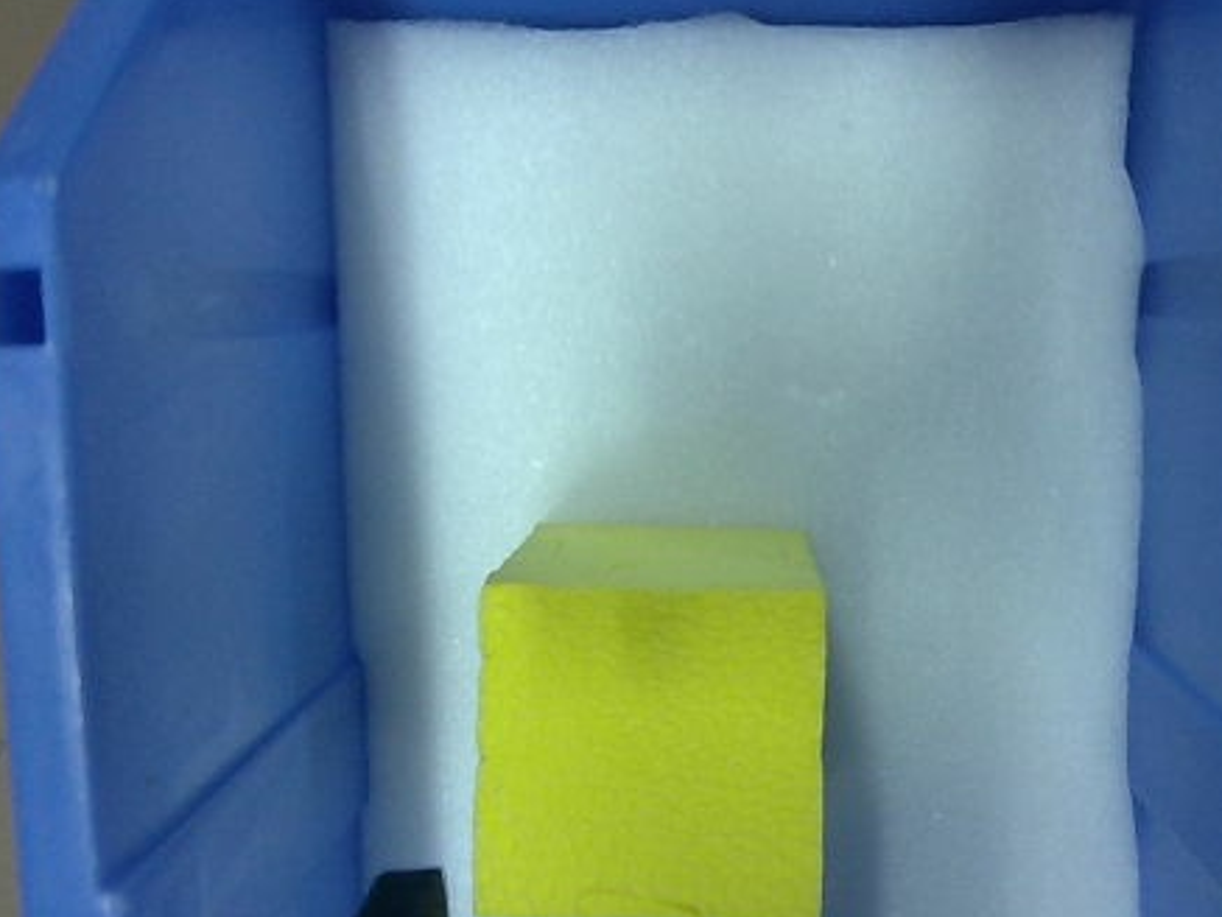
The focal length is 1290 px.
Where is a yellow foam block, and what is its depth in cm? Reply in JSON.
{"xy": [655, 655], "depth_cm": 21.8}
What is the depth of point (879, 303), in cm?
27.3
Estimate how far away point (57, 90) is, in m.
0.18
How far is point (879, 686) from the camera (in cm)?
27.9
